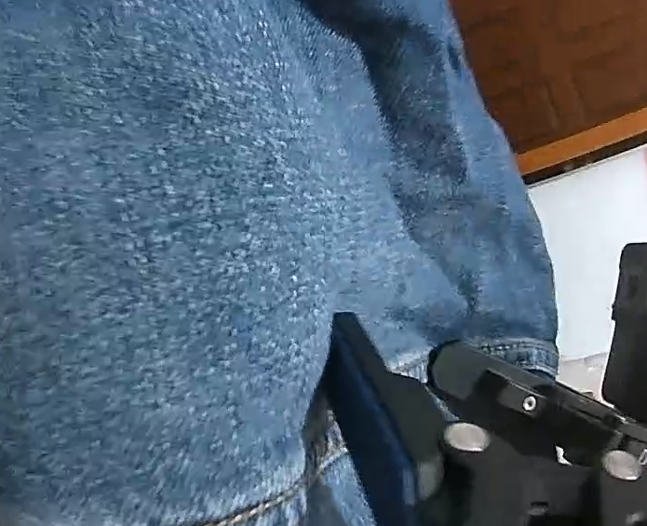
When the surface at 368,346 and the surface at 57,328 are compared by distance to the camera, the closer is the surface at 57,328.
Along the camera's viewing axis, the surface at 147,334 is 3.1 in out.
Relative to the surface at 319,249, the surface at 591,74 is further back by 67.2 in.
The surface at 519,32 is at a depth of 76.9 in.
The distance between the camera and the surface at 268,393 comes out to 3.6 in.
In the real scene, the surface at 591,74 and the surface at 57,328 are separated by 83.1 in, point to point.
